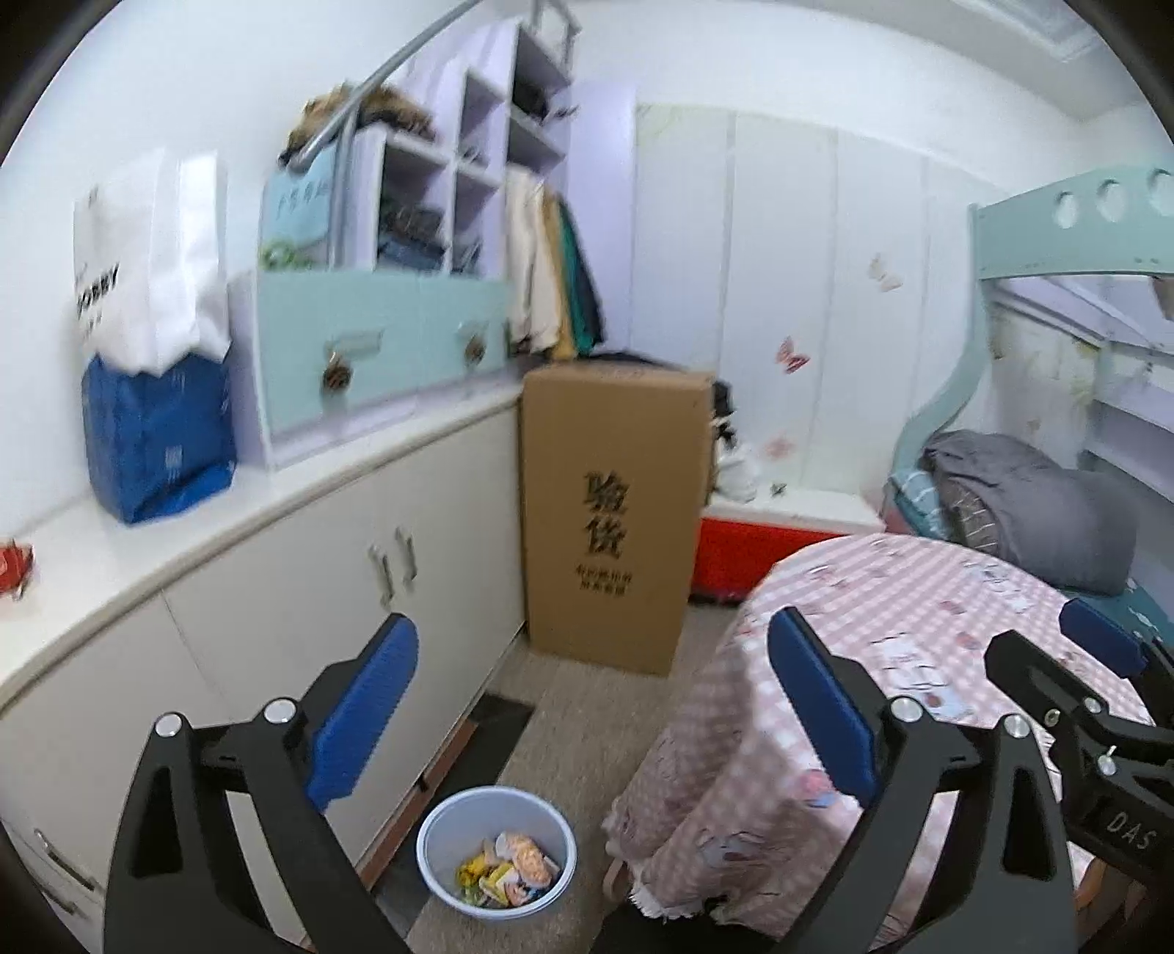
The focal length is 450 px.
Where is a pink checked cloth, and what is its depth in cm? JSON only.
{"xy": [881, 610], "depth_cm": 39.9}
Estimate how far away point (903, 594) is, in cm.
42.4
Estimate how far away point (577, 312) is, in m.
1.193
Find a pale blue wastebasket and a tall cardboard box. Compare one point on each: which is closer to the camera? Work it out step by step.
Pale blue wastebasket: pixel (441, 823), depth: about 57.0 cm
Tall cardboard box: pixel (610, 514), depth: about 109.9 cm
Depths: 57.0 < 109.9
Closer to the camera: pale blue wastebasket
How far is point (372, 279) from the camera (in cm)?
64.5
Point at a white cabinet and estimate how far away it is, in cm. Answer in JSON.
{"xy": [294, 588], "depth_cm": 48.6}
